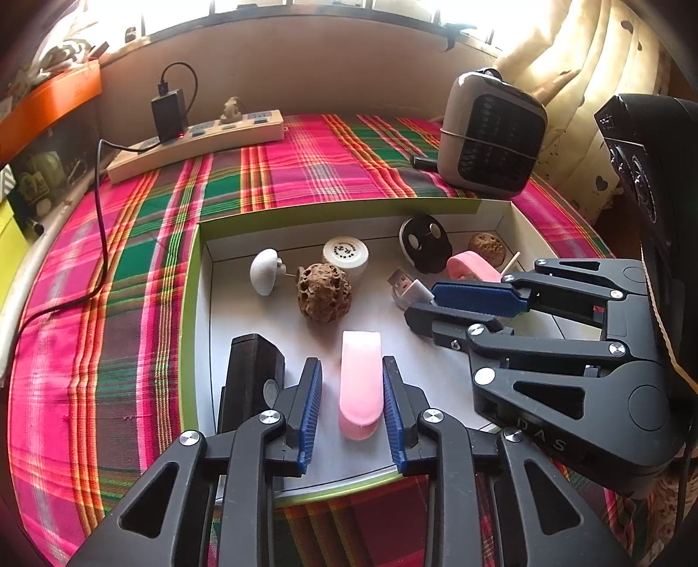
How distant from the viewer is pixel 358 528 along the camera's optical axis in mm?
88

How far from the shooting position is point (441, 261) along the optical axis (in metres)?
0.167

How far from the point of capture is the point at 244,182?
227mm

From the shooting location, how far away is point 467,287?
13.9cm

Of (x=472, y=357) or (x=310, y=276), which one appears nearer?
(x=472, y=357)

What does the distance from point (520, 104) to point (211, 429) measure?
344 mm

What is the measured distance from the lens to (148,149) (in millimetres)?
238

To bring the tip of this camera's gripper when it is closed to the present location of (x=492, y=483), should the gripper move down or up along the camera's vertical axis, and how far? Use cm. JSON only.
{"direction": "down", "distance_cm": 2.3}

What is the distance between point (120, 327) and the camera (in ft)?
0.423

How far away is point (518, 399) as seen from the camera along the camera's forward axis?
69mm

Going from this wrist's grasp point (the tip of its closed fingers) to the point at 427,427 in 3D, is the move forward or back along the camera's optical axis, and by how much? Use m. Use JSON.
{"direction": "back", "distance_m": 0.056}

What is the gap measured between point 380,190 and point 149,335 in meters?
0.222

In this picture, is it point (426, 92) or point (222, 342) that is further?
point (426, 92)

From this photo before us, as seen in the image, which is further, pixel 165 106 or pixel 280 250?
pixel 165 106

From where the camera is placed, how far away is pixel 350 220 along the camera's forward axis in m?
0.171

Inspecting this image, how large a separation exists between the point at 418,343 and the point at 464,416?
49 mm

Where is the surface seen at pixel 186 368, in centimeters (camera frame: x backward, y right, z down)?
(-9.3, -6.7, 2.9)

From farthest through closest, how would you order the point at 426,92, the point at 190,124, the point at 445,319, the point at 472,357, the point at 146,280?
the point at 426,92 → the point at 190,124 → the point at 146,280 → the point at 445,319 → the point at 472,357

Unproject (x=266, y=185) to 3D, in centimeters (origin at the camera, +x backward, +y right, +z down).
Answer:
(-22.6, -7.6, -10.3)

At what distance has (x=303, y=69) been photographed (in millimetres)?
344

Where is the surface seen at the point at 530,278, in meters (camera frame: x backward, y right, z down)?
(-0.122, 0.098, -0.010)

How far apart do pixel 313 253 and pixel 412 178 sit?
15.7 cm

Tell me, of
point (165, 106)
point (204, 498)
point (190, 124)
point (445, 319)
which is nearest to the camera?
point (204, 498)

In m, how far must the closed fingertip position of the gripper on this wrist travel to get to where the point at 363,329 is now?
0.026

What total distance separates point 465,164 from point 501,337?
0.209 metres

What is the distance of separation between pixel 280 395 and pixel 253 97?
0.499 metres

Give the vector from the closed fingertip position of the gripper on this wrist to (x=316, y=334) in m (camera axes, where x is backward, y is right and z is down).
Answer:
(-0.013, -0.018, -0.014)
